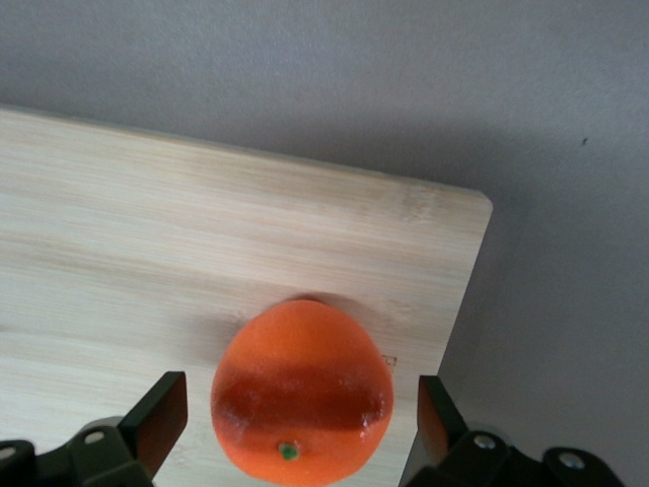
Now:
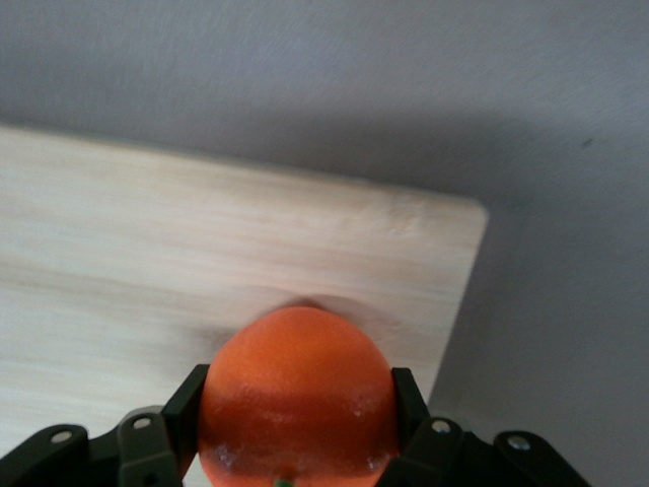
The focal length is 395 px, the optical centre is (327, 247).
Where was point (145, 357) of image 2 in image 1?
[172, 336]
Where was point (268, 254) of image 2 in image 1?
[291, 239]
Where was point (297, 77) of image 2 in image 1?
[322, 77]
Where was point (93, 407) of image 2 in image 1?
[121, 383]
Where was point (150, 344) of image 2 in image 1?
[178, 323]
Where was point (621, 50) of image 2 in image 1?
[614, 57]
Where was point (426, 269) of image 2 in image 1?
[435, 255]
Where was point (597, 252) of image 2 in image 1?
[592, 241]
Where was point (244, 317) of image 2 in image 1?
[267, 298]
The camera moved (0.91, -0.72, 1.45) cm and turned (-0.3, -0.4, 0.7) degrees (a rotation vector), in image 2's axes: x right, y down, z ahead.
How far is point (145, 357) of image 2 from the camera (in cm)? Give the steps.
Same point in image 1: (172, 336)
Lens distortion: small
With the camera's turn undone = (172, 336) rotated by (0.3, 0.4, -0.7) degrees = (176, 335)
Disparity in x = 176 - 145 = 31 px
Pixels from centre = 176 - 327 = -151 px
Depth = (focal length * move right - pixels from centre * move ahead) / disparity = (395 * 0.91 - (-151) * 1.45) / 31 = (359.45 - (-218.95)) / 31 = 578.4 / 31 = 18.7 cm
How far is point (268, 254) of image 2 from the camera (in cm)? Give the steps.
Same point in image 1: (291, 239)
Lens distortion: small
With the camera's turn undone = (291, 239) rotated by (0.3, 0.4, -0.7) degrees = (294, 237)
Disparity in x = 294 - 268 = 26 px
Pixels from centre = 294 - 327 = -33 px
Depth = (focal length * move right - pixels from centre * move ahead) / disparity = (395 * 0.91 - (-33) * 1.45) / 26 = (359.45 - (-47.85)) / 26 = 407.3 / 26 = 15.7 cm
